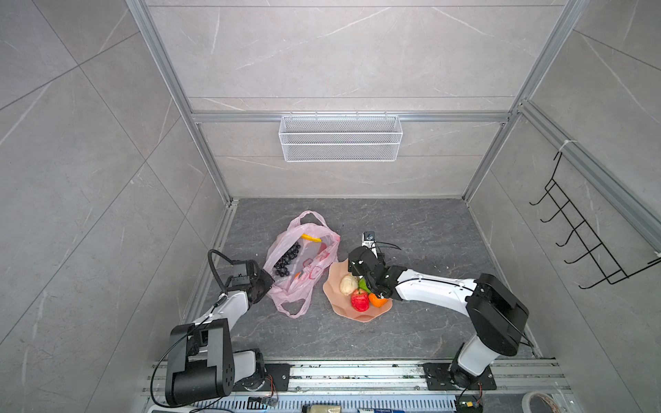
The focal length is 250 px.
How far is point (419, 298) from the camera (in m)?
0.586
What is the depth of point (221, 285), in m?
0.634
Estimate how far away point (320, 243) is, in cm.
105.7
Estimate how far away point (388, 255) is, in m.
1.030
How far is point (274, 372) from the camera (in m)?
0.759
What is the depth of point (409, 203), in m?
1.216
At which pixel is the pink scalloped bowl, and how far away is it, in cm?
(341, 303), 87.4 cm
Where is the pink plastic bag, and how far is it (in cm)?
(302, 252), 103.6 cm
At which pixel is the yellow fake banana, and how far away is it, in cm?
(318, 239), 104.8 cm
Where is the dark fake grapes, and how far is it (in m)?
(281, 267), 0.961 m
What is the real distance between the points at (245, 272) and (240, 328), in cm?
26.3
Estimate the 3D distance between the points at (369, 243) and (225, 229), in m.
0.710
